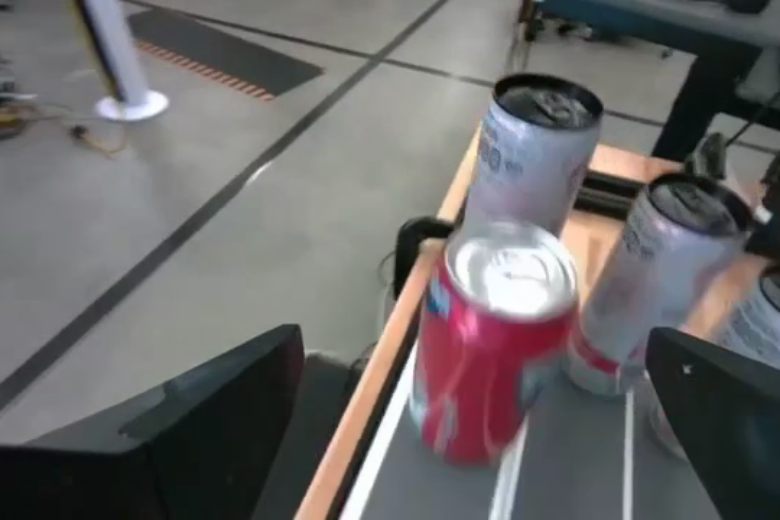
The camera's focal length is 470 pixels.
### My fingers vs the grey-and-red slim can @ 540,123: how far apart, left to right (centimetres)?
3.7 right

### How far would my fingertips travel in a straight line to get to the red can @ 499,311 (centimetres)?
6.3

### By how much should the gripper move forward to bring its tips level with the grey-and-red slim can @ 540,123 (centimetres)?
12.1

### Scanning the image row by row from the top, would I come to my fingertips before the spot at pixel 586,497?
yes

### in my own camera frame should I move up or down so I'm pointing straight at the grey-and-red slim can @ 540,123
up

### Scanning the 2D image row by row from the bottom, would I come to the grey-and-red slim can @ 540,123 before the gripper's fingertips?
no

